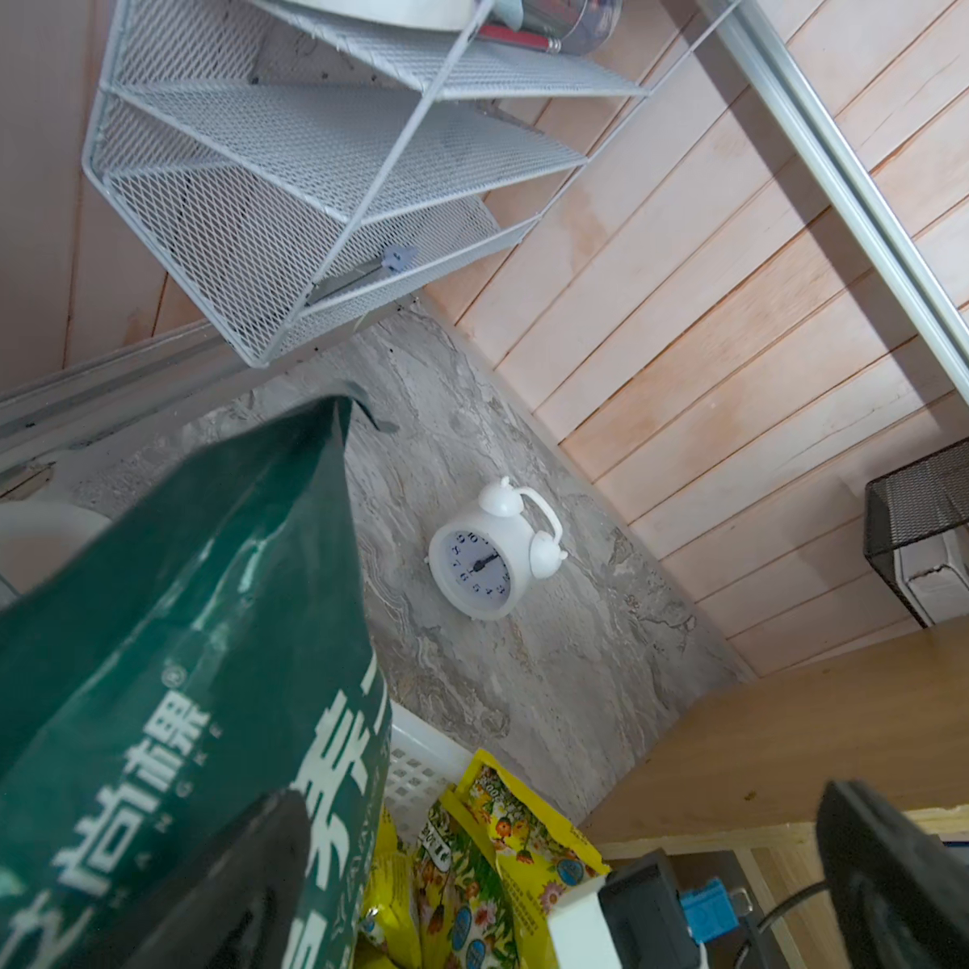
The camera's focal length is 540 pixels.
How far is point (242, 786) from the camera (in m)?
0.092
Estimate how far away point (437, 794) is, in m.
0.302
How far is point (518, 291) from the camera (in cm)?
60.4
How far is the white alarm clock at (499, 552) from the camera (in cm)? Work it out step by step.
Real size ≈ 7.6 cm
Endpoints: (462, 509), (528, 586)
Size in the image = √((528 - 462)² + (586 - 509)²) = 101 px
Distance = focal length · real size / size in the image = 540 · 7.6 / 101 = 40.6 cm
